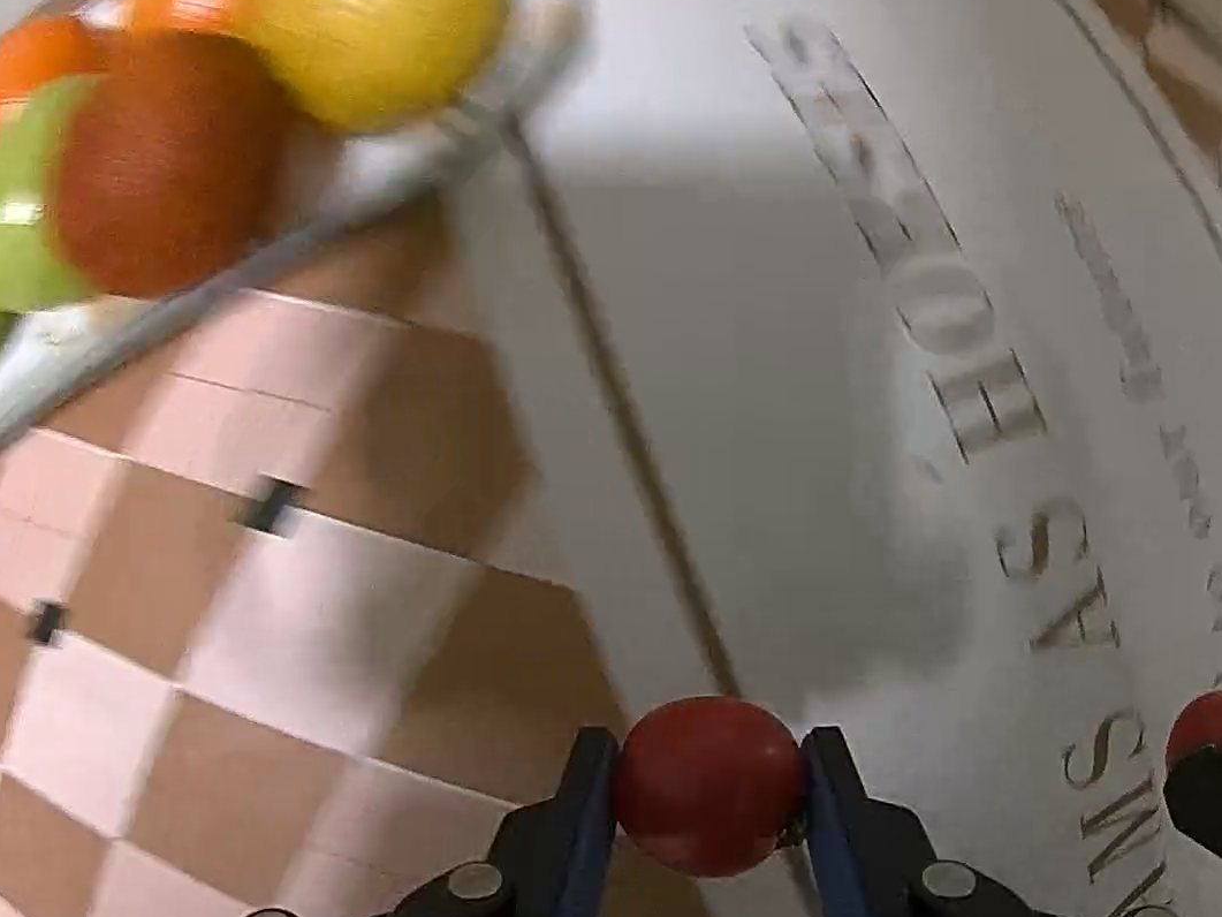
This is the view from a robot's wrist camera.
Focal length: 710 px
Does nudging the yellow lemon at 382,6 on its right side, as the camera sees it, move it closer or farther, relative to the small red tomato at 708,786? Farther
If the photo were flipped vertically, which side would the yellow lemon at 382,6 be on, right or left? Left
